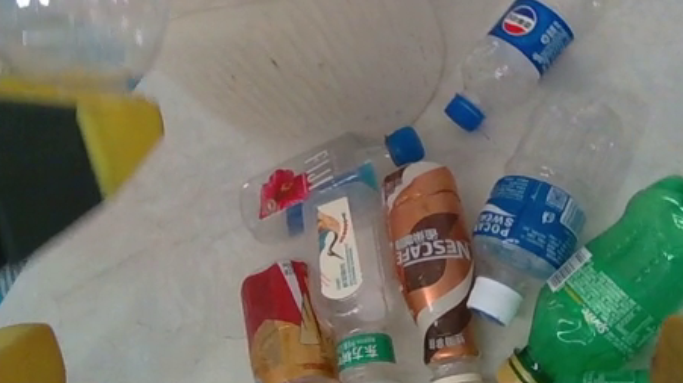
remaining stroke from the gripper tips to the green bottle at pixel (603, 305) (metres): 0.18
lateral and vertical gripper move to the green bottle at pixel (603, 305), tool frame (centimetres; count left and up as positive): (-14, -16)
